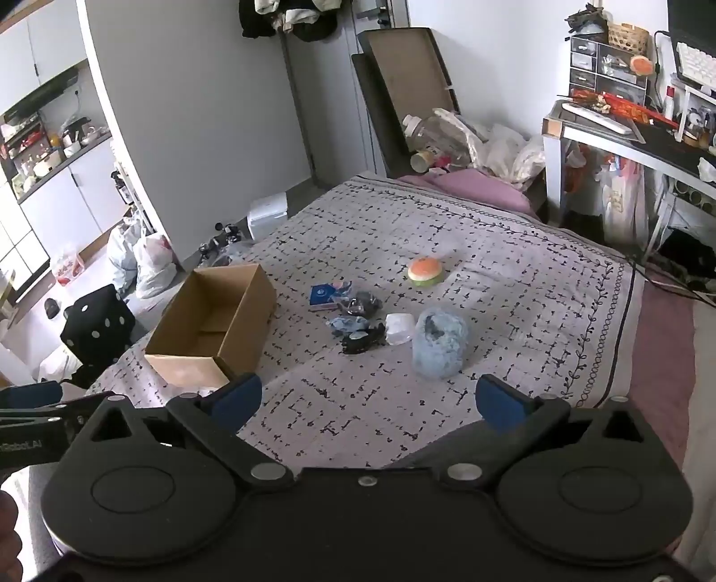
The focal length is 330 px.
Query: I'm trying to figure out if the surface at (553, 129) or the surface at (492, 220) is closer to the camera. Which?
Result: the surface at (553, 129)
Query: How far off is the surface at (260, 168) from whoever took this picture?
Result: 160.4 cm
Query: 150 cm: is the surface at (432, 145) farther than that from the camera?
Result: no
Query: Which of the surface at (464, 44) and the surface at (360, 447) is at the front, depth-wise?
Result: the surface at (360, 447)
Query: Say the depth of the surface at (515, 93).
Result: 87.0 cm
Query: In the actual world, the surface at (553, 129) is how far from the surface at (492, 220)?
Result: 23.5 cm
